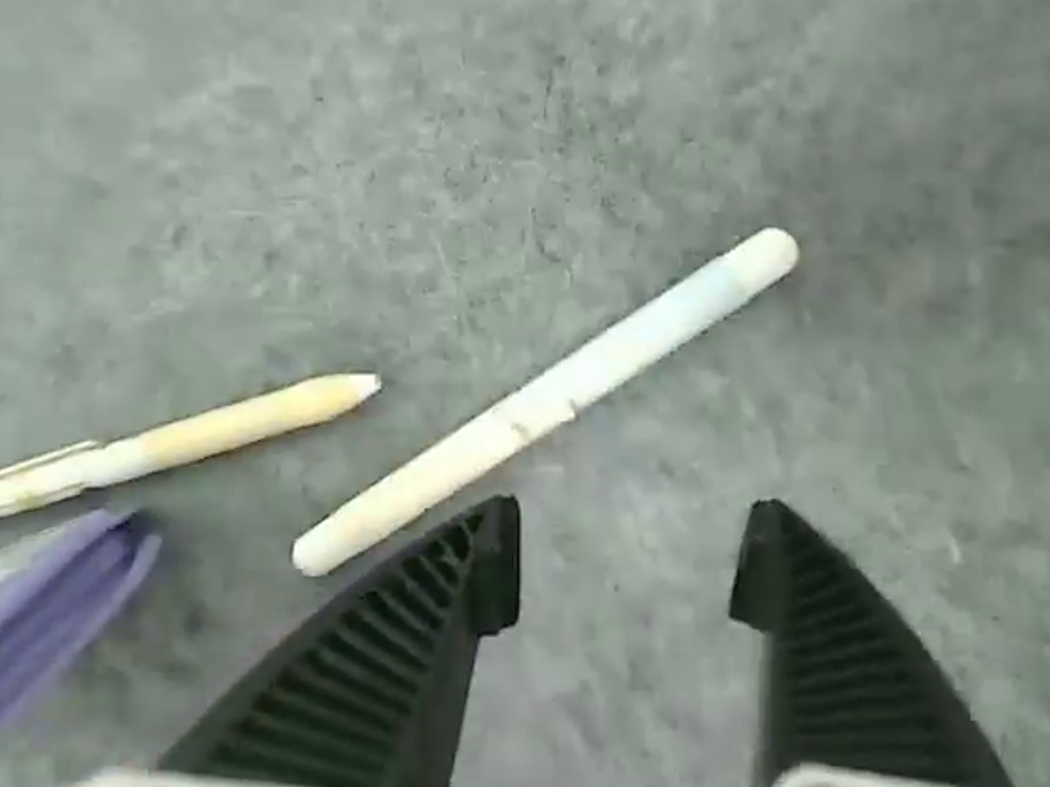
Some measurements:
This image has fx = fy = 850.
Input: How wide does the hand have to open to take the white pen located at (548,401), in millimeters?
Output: 13
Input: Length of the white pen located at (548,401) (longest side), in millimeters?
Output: 146
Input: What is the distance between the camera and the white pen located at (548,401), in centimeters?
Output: 19.9
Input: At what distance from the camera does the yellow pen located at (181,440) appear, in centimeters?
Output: 22.8
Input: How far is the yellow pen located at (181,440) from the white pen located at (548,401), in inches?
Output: 4.1
